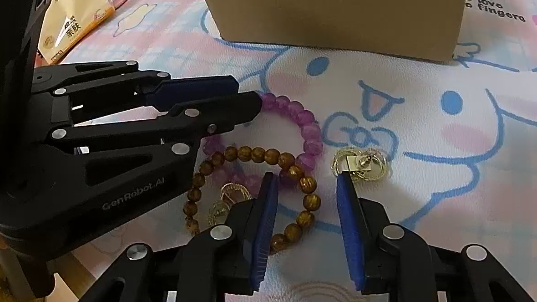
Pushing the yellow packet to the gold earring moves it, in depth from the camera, closer
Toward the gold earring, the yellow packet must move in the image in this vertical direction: down.
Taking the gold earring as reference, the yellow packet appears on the left side in the photo.
